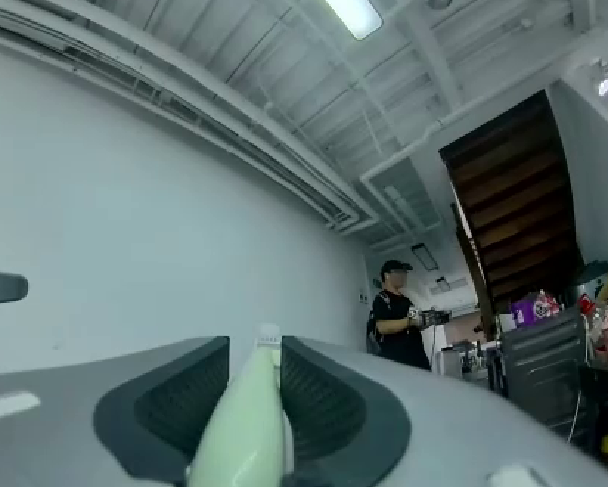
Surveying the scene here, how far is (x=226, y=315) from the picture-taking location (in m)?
1.185

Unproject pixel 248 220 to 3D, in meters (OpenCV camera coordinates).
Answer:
(-0.410, -0.170, 1.612)

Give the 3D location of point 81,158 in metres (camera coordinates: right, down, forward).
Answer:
(-1.137, -0.439, 0.745)

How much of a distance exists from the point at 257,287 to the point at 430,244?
3.037 meters

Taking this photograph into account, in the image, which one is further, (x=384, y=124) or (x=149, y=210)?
(x=384, y=124)

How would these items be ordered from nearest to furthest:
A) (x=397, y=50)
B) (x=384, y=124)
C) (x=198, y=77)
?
(x=198, y=77) → (x=397, y=50) → (x=384, y=124)

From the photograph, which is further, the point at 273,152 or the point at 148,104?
the point at 273,152

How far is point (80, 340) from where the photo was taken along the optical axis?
57.0 centimetres

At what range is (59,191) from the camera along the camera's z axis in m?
0.629

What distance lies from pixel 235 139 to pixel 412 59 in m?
1.495

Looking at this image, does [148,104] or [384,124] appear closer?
[148,104]

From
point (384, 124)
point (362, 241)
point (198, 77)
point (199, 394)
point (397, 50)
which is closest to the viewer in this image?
point (199, 394)

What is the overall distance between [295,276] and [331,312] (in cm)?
52.3

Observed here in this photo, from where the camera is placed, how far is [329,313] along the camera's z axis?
6.552 feet

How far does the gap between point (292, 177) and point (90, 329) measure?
1.914 m

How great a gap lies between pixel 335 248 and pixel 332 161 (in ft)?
3.115

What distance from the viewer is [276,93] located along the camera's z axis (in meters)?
1.500

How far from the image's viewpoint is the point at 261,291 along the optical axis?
1.467m

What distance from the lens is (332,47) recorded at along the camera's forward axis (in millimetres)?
1053

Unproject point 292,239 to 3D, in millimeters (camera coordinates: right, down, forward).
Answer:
(-95, -32, 1964)

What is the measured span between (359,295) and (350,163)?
1.471 m

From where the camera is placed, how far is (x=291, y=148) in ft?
5.439

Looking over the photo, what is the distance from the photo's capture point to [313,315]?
5.943ft
